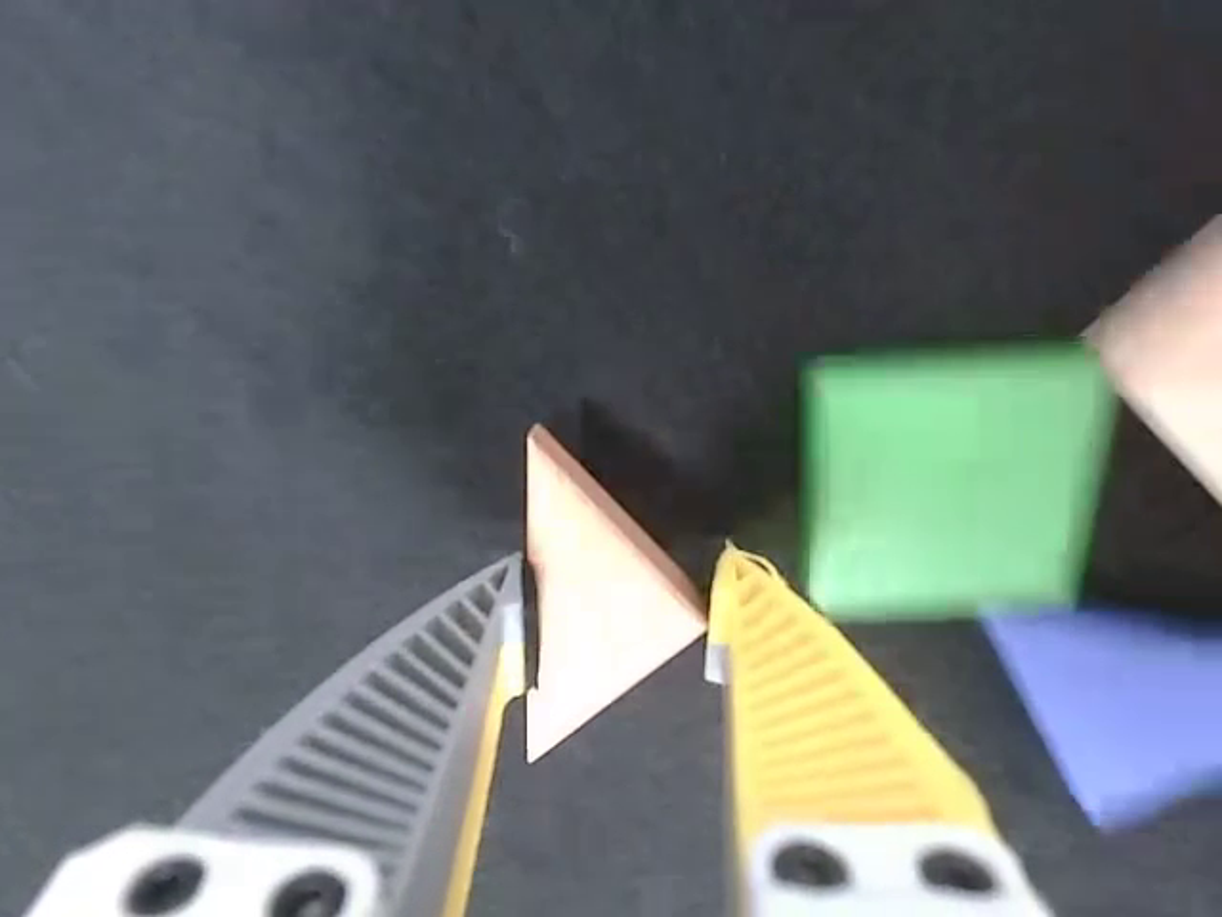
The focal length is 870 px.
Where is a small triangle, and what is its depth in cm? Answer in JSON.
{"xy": [617, 602], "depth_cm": 11.4}
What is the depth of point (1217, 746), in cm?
12.6
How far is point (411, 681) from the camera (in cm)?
9.9
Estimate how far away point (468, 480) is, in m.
0.115
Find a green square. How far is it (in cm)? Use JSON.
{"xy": [951, 467], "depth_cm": 10.6}
